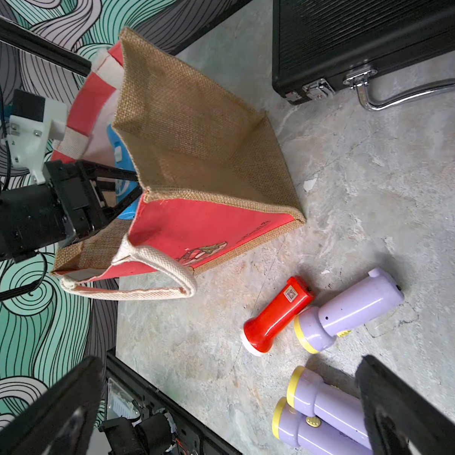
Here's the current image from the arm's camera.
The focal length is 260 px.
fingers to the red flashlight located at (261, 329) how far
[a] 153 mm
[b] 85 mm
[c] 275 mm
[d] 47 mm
c
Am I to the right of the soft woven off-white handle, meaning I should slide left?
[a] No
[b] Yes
b
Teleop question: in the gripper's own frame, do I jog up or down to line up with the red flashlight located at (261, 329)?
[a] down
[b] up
a
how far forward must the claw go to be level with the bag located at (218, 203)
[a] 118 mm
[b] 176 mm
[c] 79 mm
b
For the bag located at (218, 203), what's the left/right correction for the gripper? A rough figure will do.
7 mm left
